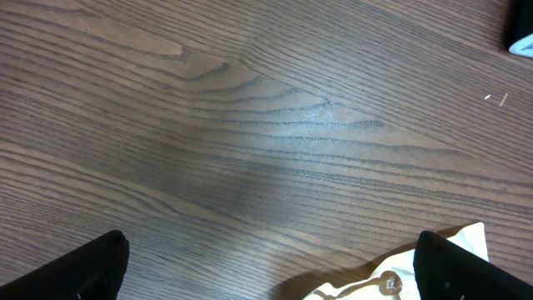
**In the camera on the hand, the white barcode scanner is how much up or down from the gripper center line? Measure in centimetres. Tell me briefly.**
5.5 centimetres up relative to the gripper axis.

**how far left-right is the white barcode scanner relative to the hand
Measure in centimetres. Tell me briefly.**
It comes to 21.7 centimetres right.

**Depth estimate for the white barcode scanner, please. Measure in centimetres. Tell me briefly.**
It's roughly 23.1 centimetres from the lens.

